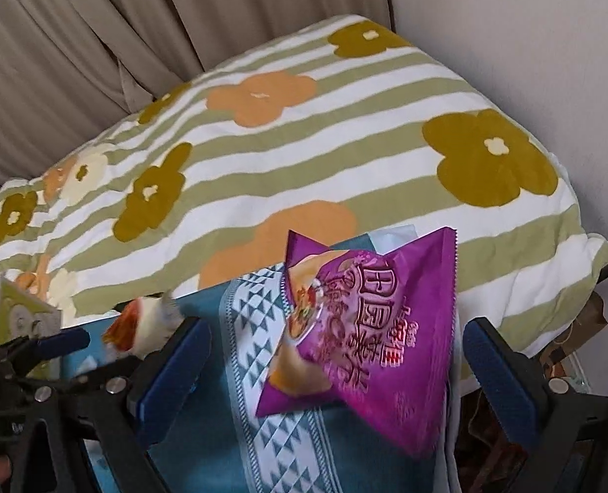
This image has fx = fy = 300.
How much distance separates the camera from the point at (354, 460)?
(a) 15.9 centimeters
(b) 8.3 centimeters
a
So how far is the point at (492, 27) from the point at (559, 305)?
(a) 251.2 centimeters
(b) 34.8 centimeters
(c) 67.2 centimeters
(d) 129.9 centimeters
c
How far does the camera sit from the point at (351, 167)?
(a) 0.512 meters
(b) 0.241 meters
a
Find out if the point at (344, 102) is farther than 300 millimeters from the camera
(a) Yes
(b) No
a
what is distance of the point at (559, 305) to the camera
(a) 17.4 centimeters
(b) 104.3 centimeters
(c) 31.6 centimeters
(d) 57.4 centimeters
c
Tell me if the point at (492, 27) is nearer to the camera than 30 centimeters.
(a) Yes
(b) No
b
